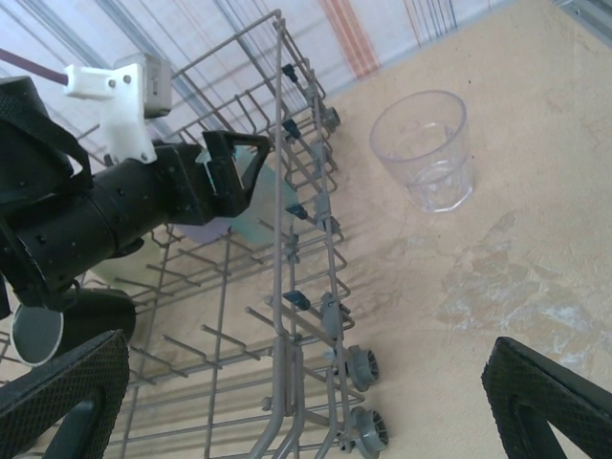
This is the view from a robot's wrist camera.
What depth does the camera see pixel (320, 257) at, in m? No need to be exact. 0.41
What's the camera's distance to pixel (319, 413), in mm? 320
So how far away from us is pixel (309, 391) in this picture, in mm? 335
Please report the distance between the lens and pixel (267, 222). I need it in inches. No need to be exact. 16
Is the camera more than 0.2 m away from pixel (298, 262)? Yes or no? Yes.
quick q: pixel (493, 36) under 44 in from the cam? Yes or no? Yes.
